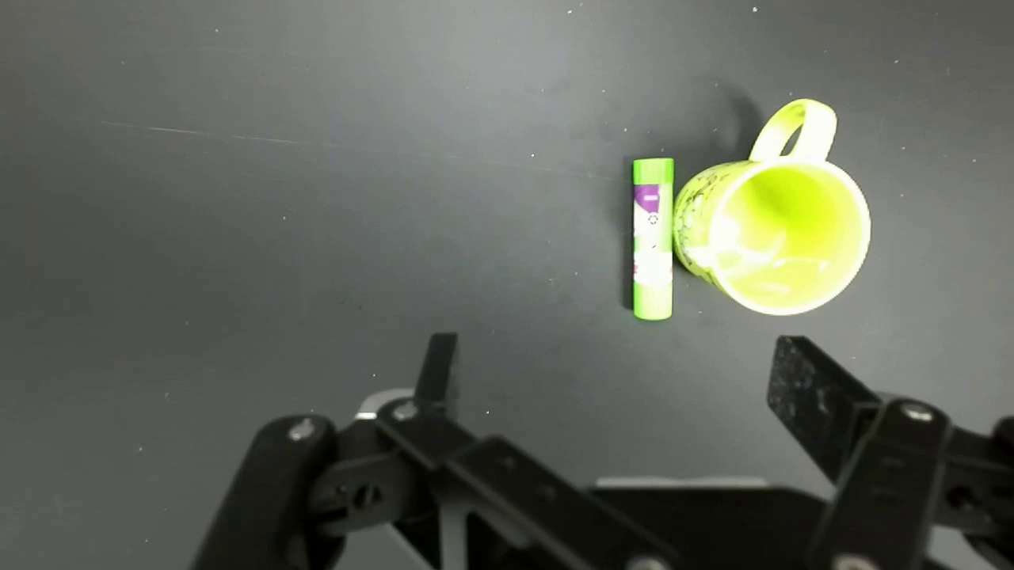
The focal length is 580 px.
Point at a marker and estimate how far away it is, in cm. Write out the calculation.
Position in the image: (653, 169)
Opposite edges: (653, 158), (653, 320)
Span in the image = 320 - 158 = 162 px
Real span: about 10.9 cm
Distance = focal length * real span / span in the image = 580 * 10.9 / 162 = 39.0 cm
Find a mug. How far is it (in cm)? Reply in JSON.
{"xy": [772, 212], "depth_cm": 39.4}
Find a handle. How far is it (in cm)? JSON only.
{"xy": [808, 115], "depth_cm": 32.4}
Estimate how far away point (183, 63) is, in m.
0.400
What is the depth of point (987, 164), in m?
0.399
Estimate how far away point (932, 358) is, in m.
0.426
